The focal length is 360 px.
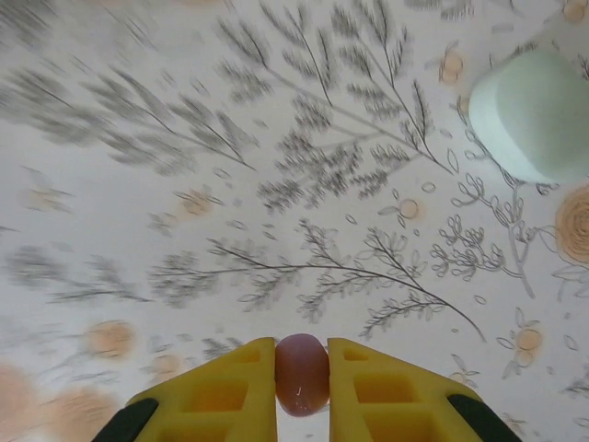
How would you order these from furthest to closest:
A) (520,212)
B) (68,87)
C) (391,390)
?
(520,212) > (68,87) > (391,390)

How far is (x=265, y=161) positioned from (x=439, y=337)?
0.119 metres

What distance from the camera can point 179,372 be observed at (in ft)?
0.525

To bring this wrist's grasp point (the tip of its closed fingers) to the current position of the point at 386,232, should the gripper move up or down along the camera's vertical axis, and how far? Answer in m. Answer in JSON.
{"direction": "up", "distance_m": 0.030}

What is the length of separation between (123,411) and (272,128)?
0.122m

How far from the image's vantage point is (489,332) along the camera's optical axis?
17.8cm

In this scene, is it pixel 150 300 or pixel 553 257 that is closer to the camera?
pixel 150 300

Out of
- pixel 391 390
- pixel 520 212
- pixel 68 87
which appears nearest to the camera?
pixel 391 390

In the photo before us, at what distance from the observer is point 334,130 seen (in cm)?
16.0

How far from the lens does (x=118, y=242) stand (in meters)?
0.152

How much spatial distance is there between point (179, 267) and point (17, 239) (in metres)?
0.066

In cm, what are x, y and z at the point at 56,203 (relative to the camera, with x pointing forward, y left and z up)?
(14.8, 10.0, 0.7)

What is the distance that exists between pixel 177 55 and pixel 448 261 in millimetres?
153

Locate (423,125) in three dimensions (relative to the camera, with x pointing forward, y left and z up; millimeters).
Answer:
(165, -58, 44)

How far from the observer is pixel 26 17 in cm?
14.1

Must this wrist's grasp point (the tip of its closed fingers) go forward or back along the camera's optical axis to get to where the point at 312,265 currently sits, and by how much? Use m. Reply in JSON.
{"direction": "forward", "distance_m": 0.070}

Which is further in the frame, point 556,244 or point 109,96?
point 556,244

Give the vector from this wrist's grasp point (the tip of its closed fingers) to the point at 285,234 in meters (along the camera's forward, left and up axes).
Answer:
(0.068, 0.006, 0.030)

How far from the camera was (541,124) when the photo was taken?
0.150m

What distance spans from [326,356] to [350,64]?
12.6 cm

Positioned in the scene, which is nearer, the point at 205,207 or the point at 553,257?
the point at 205,207

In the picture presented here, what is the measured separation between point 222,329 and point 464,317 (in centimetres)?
11.6

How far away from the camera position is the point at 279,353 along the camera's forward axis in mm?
86

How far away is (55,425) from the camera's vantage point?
155 millimetres

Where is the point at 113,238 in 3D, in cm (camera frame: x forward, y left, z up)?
(15.2, 7.8, -0.7)

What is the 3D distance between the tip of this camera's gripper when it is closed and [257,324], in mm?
73

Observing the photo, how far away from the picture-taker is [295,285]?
0.163m
